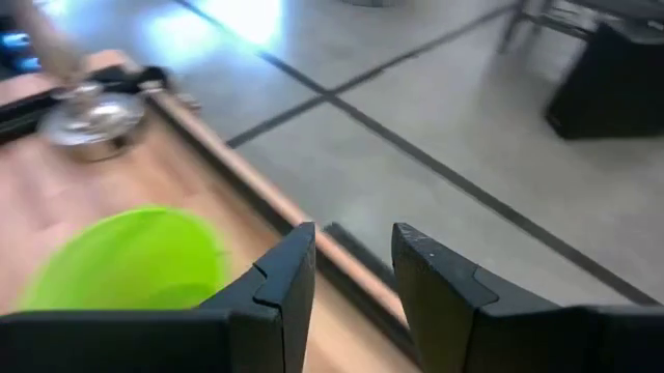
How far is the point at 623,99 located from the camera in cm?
166.6

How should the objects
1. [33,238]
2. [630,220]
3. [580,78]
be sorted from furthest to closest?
[580,78] > [630,220] > [33,238]

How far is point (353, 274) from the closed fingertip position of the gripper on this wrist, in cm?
27.7

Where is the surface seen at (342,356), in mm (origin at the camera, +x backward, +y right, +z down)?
(-329, 12, 169)

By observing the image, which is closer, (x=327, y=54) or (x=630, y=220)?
(x=630, y=220)

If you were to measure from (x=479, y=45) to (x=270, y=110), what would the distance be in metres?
1.756

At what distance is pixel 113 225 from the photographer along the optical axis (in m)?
0.289

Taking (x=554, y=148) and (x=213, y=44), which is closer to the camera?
(x=554, y=148)

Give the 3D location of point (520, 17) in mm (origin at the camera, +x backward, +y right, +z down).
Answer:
(-2325, 1323, -1167)

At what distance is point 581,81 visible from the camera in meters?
1.713

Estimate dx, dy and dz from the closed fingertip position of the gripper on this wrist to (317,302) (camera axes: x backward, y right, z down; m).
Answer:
(-0.255, -0.024, 0.109)

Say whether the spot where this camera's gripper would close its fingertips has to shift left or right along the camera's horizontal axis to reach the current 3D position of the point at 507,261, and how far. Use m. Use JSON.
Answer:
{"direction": "right", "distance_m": 0.706}

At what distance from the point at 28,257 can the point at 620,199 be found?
6.991 feet

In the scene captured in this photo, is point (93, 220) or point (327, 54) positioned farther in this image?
point (327, 54)

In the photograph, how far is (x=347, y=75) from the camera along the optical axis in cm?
222.9

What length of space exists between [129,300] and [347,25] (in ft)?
9.163

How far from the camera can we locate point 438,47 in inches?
99.83

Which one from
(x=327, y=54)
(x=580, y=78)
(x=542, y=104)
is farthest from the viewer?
(x=327, y=54)

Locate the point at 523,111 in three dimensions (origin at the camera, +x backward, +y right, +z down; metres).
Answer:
(-2.036, 1.174, -0.445)

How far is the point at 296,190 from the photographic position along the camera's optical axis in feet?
5.077

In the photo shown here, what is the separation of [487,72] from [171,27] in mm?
2374

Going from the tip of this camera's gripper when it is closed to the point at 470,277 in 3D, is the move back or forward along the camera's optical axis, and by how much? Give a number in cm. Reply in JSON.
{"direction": "back", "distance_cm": 4.1}

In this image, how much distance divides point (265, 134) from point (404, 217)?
0.850 m

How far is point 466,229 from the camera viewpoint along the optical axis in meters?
1.449

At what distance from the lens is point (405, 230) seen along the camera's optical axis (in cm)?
9.6

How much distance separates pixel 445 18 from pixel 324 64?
1.333 m

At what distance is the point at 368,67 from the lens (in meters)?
2.299
